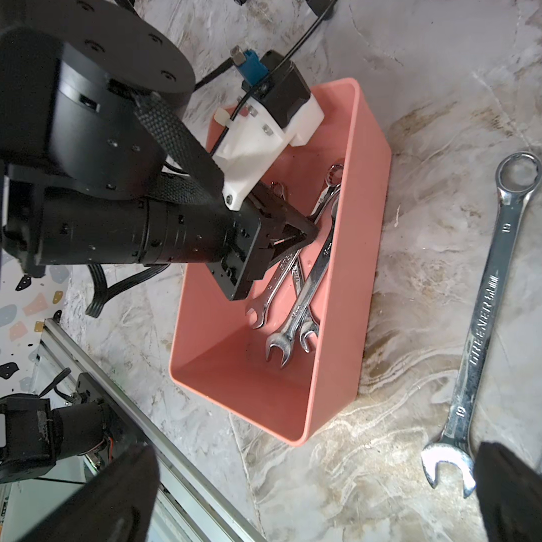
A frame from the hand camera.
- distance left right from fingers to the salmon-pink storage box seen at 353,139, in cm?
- Right: 2.1 cm.
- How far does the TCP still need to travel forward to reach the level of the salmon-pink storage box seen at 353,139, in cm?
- ~17.0 cm.
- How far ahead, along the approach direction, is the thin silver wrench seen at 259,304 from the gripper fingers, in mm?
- ~239 mm.
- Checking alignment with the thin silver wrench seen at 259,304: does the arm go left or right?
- Left.
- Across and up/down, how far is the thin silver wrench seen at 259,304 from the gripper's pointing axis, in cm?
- Left: 6.4 cm / down: 10.2 cm.
